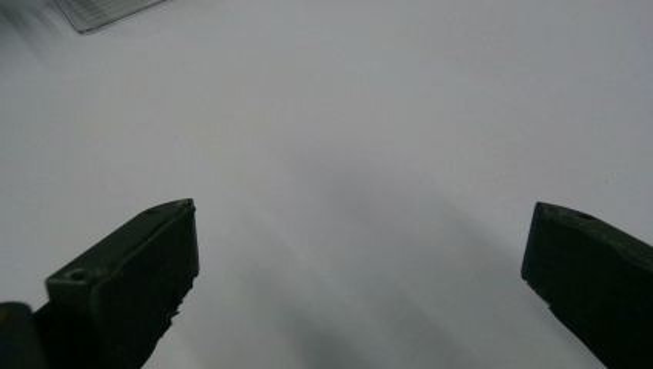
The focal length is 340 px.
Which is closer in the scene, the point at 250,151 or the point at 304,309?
the point at 304,309

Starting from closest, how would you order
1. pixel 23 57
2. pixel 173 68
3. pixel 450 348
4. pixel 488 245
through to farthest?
pixel 450 348 → pixel 488 245 → pixel 173 68 → pixel 23 57

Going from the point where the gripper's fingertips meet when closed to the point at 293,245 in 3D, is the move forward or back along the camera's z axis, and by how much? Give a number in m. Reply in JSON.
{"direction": "forward", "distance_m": 0.037}

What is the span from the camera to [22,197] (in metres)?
0.177

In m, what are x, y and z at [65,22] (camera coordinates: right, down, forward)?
(-0.225, -0.140, 0.287)

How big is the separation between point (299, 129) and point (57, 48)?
0.224 m

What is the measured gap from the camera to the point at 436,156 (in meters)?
0.174

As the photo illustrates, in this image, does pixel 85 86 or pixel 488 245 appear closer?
pixel 488 245

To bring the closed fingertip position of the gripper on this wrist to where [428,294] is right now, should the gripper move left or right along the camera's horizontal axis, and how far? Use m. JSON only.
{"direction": "right", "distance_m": 0.032}

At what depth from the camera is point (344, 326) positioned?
12.8 cm

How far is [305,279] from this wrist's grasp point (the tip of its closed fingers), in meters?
0.047

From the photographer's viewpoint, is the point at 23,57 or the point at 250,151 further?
the point at 23,57

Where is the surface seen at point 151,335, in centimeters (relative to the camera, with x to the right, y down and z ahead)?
(-3.6, 3.2, 6.9)

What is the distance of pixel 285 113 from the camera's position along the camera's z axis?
0.661 ft

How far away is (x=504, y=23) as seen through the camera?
24.5cm

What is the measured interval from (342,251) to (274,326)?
41 millimetres

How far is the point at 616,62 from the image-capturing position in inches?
8.26

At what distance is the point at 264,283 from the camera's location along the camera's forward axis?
14.0 centimetres

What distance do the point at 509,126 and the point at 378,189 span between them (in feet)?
0.278

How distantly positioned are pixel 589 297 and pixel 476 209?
8.3 cm

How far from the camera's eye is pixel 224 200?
0.547 feet

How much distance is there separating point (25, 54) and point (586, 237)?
366 mm

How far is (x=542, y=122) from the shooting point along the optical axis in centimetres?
18.3

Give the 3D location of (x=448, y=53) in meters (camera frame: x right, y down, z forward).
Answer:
(0.084, -0.090, 0.227)

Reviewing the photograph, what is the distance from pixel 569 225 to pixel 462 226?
7.3cm

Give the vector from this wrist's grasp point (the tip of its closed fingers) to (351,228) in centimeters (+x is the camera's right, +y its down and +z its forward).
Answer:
(0.3, 1.3, 4.0)

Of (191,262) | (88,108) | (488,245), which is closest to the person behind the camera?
(191,262)
